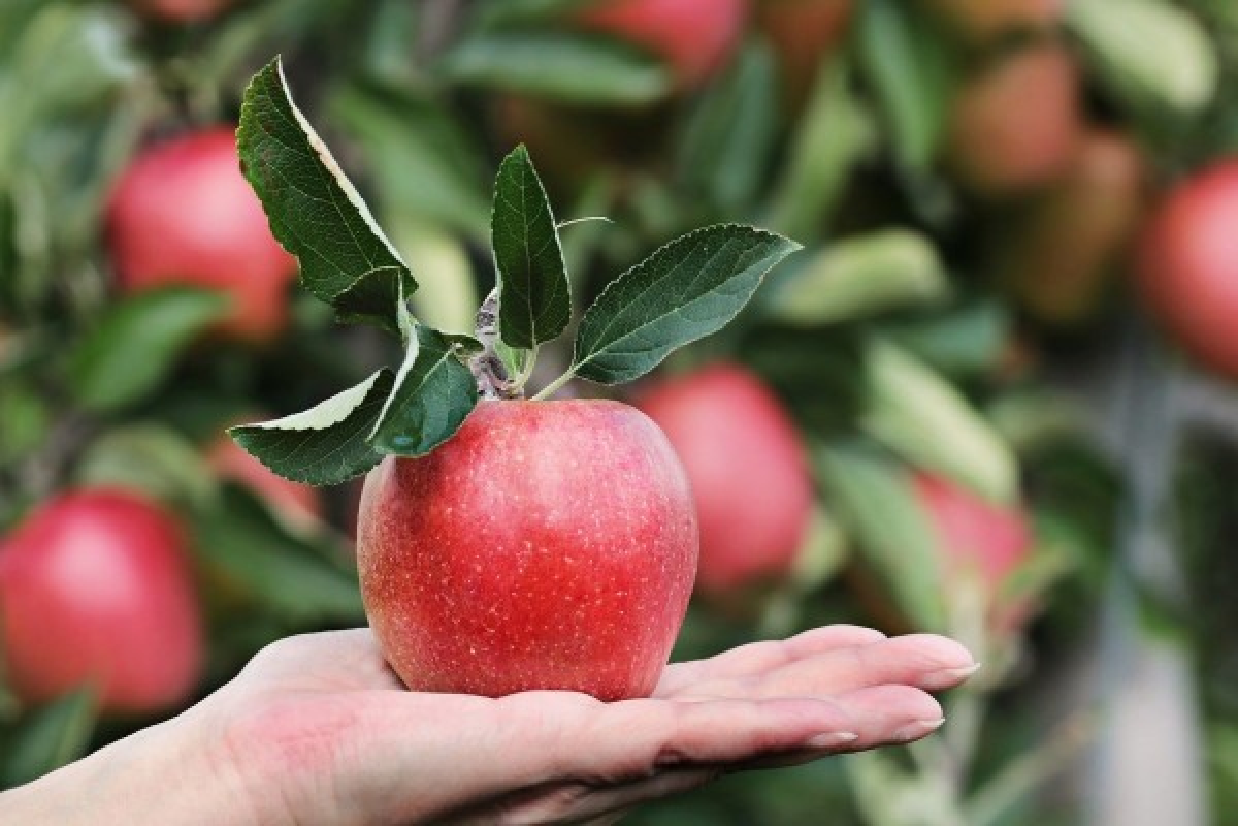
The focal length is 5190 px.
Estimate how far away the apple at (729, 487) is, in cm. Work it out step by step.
Endpoints: (701, 367), (772, 576)
Actual span ≈ 6.2 cm
Span in the image = √((772 - 701)² + (576 - 367)²) = 221 px
Depth = focal length × actual span / span in the image = 5190 × 6.2 / 221 = 145.6 cm
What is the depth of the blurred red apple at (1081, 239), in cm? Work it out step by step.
Endpoints: (1128, 141), (1030, 309)
Actual span ≈ 6.2 cm
Span in the image = √((1128 - 1030)² + (309 - 141)²) = 194 px
Depth = focal length × actual span / span in the image = 5190 × 6.2 / 194 = 165.9 cm
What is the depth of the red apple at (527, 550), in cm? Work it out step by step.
Endpoints: (356, 550), (699, 550)
Actual span ≈ 7.3 cm
Span in the image = 699 - 356 = 343 px
Depth = focal length × actual span / span in the image = 5190 × 7.3 / 343 = 110.5 cm
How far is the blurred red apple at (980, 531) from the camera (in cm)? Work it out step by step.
Endpoints: (914, 478), (1026, 555)
Actual span ≈ 4.1 cm
Span in the image = √((1026 - 914)² + (555 - 478)²) = 136 px
Depth = focal length × actual span / span in the image = 5190 × 4.1 / 136 = 156.5 cm
